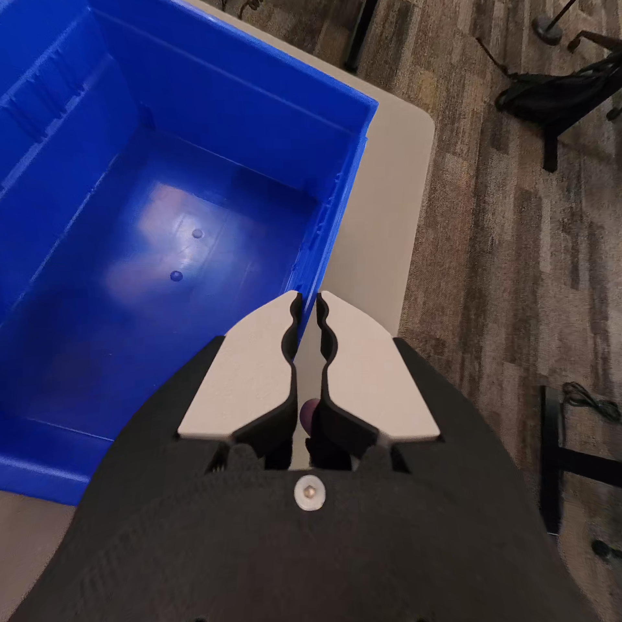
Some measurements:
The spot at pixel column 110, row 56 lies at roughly 194mm from the camera.
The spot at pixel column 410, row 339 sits 1087mm from the camera.
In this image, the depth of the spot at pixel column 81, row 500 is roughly 51mm.
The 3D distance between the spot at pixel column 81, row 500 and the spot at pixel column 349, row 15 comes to 2178mm.
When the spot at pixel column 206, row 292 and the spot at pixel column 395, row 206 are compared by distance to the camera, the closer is the spot at pixel column 206, row 292.
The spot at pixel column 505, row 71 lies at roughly 1658mm from the camera.
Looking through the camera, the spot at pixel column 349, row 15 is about 1435mm away.
